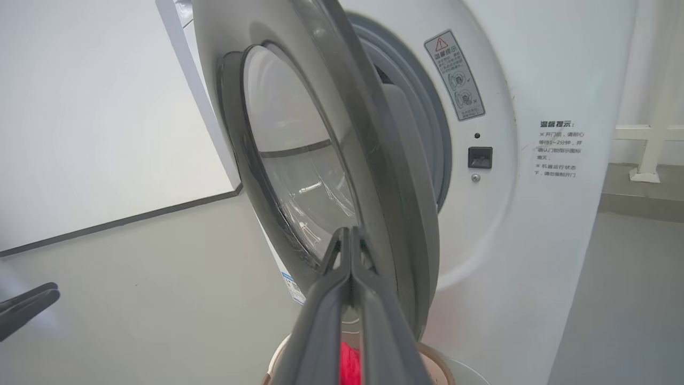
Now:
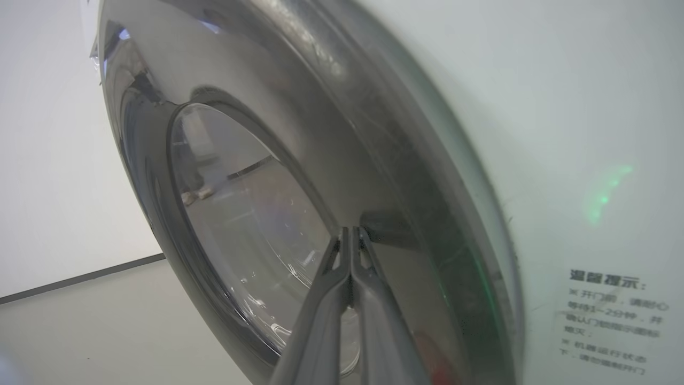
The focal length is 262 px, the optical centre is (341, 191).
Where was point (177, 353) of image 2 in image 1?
[229, 265]
